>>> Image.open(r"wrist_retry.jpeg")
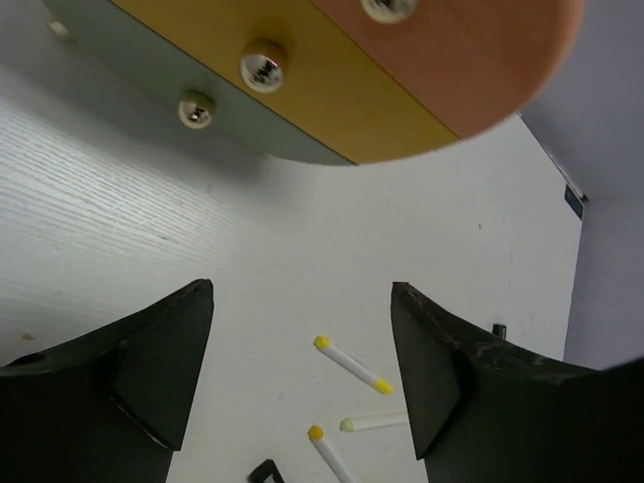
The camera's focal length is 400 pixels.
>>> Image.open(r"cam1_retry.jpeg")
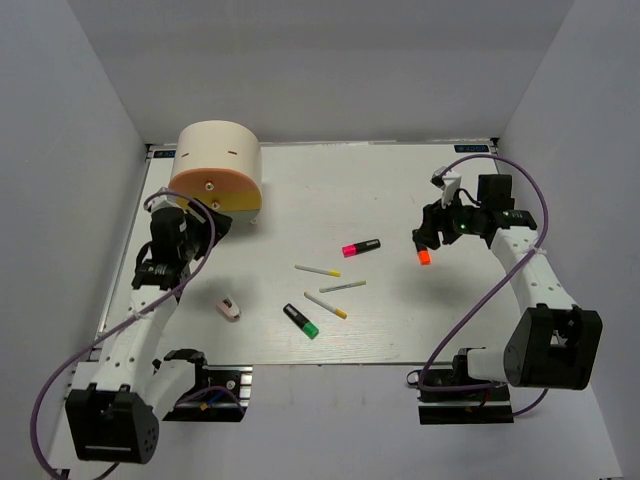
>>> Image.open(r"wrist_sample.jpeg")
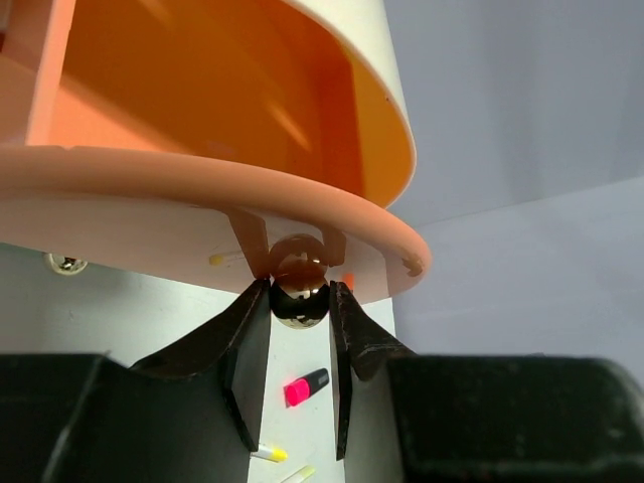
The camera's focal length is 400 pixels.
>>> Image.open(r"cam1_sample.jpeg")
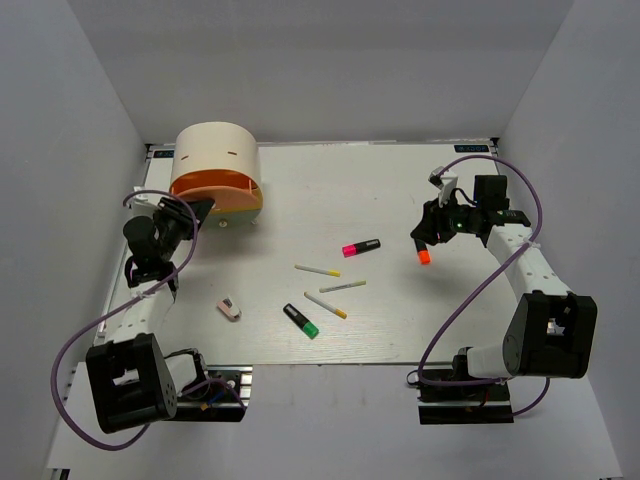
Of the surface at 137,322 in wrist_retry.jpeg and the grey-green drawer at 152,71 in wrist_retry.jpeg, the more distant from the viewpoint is the grey-green drawer at 152,71 in wrist_retry.jpeg.
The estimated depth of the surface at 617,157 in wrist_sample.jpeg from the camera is 79.8cm.
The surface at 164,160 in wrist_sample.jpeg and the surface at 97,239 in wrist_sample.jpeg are 5.0cm apart.
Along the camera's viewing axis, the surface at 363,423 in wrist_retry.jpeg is 41.2cm out.
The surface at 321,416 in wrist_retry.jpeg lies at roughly 37.8cm from the camera.
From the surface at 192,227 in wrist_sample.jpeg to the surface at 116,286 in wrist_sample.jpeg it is 24.8cm.
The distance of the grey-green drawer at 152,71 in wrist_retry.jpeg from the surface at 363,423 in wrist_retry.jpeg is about 37.2cm.
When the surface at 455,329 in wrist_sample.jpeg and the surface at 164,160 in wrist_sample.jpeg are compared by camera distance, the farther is the surface at 455,329 in wrist_sample.jpeg.
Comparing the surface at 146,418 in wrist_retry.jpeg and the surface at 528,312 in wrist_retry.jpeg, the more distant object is the surface at 528,312 in wrist_retry.jpeg.
